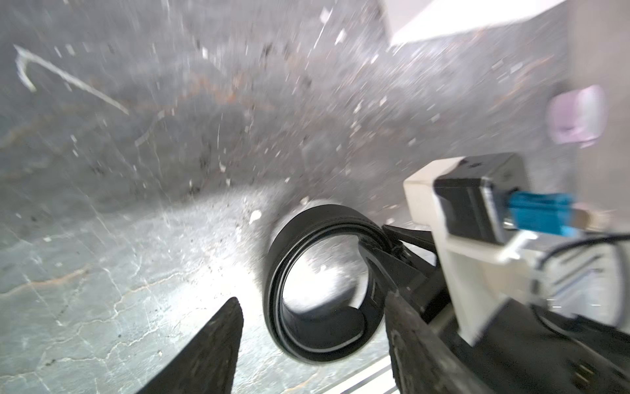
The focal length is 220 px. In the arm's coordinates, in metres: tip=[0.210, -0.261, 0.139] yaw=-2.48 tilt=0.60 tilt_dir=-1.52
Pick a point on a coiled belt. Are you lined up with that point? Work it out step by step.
Coiled belt: at (272, 283)
Where the gripper would land, going straight down: (277, 263)
Error right in the picture ≈ -0.003 m
Error up in the picture ≈ -0.014 m
Picture right, in the arm's axes = (cos(yaw), sin(yaw)) = (cos(-2.48), sin(-2.48)) = (-0.789, -0.614)
Picture up, in the arm's axes = (-sin(yaw), cos(yaw)) = (0.614, -0.789)
Move = error right · picture right + error up · picture up = -0.003 · (-0.789, -0.614) + (-0.014) · (0.614, -0.789) = (-0.006, 0.013) m
Goal = tip + move = (0.210, -0.261) + (-0.006, 0.013) = (0.204, -0.248) m
Distance to move = √((-0.006)² + 0.013²) = 0.014 m
Lined up (within 0.02 m)? 0.014 < 0.02, so yes
